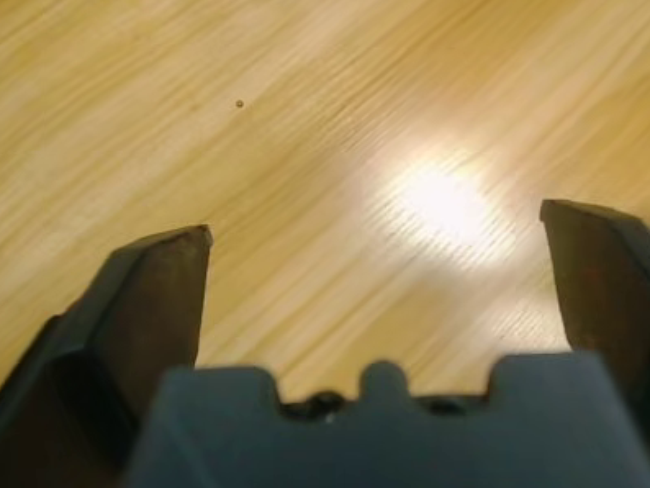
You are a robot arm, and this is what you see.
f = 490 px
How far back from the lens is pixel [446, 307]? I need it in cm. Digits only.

26.6

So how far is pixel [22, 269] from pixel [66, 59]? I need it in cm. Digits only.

10.3

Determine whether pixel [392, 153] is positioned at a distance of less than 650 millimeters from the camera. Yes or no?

yes

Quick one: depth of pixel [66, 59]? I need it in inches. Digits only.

9.9

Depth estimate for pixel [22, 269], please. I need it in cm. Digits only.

24.0

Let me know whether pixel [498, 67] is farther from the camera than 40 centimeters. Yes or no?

no

